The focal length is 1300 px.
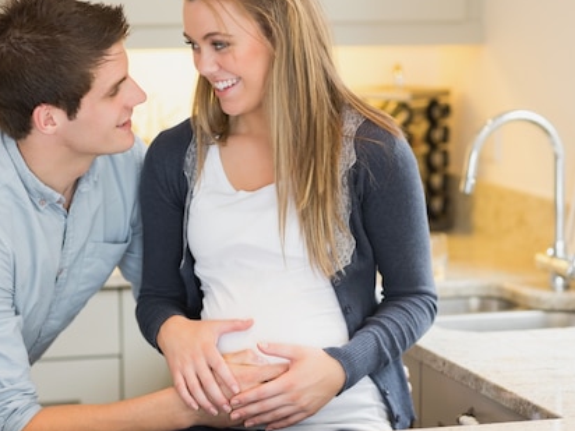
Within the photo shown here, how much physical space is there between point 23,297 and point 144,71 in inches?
62.8

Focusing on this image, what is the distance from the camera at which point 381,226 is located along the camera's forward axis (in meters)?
2.02

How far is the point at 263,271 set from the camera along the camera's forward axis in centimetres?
203

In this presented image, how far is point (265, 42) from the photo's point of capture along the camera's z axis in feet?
6.57

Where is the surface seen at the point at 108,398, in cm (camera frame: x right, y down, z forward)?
(-41, 42, 298)

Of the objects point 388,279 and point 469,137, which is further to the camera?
point 469,137

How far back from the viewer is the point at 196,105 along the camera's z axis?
213cm

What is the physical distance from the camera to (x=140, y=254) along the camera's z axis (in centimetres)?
225

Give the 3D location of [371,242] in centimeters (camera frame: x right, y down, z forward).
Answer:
(13, 4, 206)

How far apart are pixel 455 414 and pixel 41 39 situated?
38.4 inches

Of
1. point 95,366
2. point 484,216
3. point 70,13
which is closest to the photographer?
point 70,13

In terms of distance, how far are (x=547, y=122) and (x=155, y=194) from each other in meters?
1.09

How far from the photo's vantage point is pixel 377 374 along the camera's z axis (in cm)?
206

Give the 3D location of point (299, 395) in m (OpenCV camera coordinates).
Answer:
(0.02, 0.26, 1.91)

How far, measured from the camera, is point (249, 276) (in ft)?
6.68

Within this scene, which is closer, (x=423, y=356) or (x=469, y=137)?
(x=423, y=356)

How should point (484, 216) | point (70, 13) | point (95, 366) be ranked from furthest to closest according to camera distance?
point (484, 216) > point (95, 366) > point (70, 13)

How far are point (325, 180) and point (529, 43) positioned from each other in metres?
1.35

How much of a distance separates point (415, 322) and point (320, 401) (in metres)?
0.21

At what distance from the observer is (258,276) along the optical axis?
2034 mm

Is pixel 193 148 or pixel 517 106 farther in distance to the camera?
pixel 517 106

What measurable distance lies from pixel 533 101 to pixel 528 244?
0.35 m

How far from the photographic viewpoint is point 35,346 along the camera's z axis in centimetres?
217
